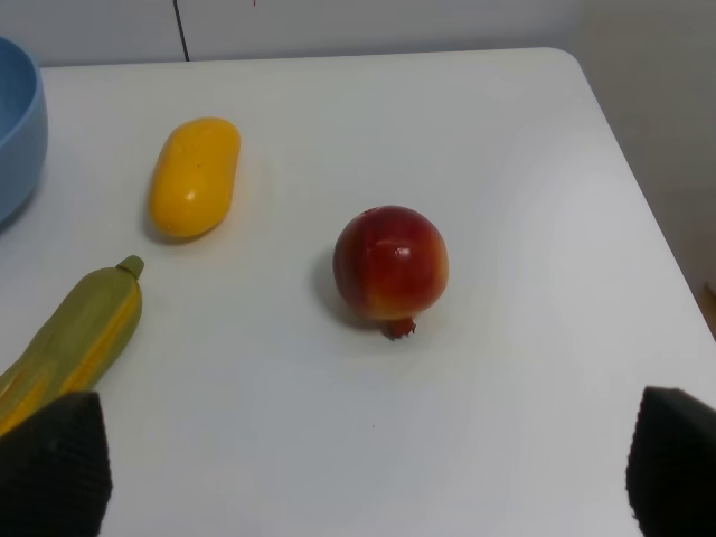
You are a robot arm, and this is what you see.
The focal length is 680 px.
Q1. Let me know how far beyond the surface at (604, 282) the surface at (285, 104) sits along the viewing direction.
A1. Just about 15 centimetres.

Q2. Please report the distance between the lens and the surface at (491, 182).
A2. 58 centimetres, roughly.

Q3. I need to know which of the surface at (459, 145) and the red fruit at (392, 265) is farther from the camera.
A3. The surface at (459, 145) lies farther out.

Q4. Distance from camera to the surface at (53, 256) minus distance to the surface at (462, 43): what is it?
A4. Close to -19 centimetres.

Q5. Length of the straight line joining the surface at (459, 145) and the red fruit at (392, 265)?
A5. Best guess: 22 centimetres.

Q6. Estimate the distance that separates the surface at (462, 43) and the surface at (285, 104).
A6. 20 centimetres

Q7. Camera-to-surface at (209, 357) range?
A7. Roughly 46 centimetres.

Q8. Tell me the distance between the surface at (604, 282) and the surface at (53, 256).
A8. Close to 42 centimetres.

